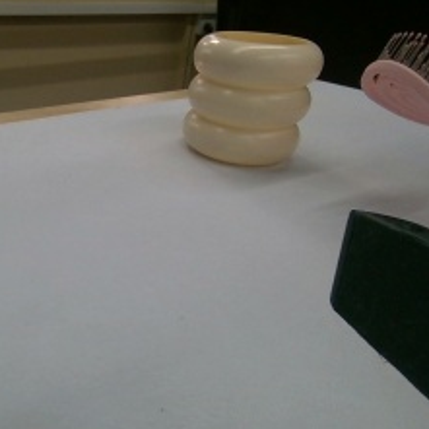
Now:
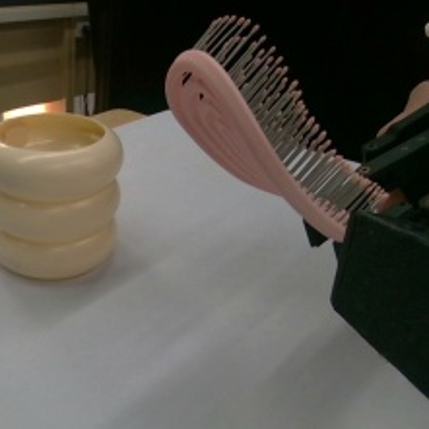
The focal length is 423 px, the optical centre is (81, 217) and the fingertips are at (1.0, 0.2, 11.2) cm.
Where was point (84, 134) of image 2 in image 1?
[288, 41]
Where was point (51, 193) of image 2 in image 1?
[257, 81]
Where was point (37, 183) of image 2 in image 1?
[248, 71]
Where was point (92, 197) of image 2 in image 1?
[288, 92]
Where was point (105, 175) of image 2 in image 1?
[306, 73]
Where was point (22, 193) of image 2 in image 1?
[232, 79]
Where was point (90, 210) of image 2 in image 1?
[284, 105]
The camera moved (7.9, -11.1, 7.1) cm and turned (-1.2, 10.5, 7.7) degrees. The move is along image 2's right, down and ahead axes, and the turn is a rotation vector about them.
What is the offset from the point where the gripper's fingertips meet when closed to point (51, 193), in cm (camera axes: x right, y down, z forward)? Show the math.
Match in image 1: (257, 81)
Lens distortion: small
With the camera's turn undone = (257, 81) rotated by (1.2, -10.5, -7.7) degrees = (154, 62)
Shift in y = 62 - 193 = -131 px
Pixels from centre = 62 - 217 = -155 px
Depth = (focal length * move down - pixels from centre * move ahead) / shift = (423 * (-11.1) - (-155) * 7.1) / (-131) = (-4695.3 - (-1100.5)) / (-131) = -3594.8 / (-131) = 27.4 cm
Right of the camera = (x - centre x) * depth / focal length = (51 - 81) * 27.4 / 423 = -1.9 cm
Down from the camera = (y - centre y) * depth / focal length = (193 - 217) * 27.4 / 423 = -1.6 cm
Offset = (right, down, depth) - fingertips = (-1.9, -1.6, 27.4) - (1.0, 0.2, 11.2) = (-2.9, -1.8, 16.2) cm
Would the fingertips close on that exact spot? no
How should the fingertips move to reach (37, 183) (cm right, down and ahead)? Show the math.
Match in image 1: (248, 71)
Lens distortion: small
With the camera's turn undone = (248, 71) rotated by (1.2, -10.5, -7.7) degrees = (144, 53)
Shift in y = 53 - 183 = -130 px
Pixels from centre = 53 - 217 = -164 px
Depth = (focal length * move down - pixels from centre * move ahead) / shift = (423 * (-11.1) - (-164) * 7.1) / (-130) = (-4695.3 - (-1164.4)) / (-130) = -3530.9 / (-130) = 27.2 cm
Right of the camera = (x - centre x) * depth / focal length = (37 - 81) * 27.2 / 423 = -2.8 cm
Down from the camera = (y - centre y) * depth / focal length = (183 - 217) * 27.2 / 423 = -2.2 cm
Offset = (right, down, depth) - fingertips = (-2.8, -2.2, 27.2) - (1.0, 0.2, 11.2) = (-3.8, -2.4, 16.0) cm
Would the fingertips close on that exact spot? no
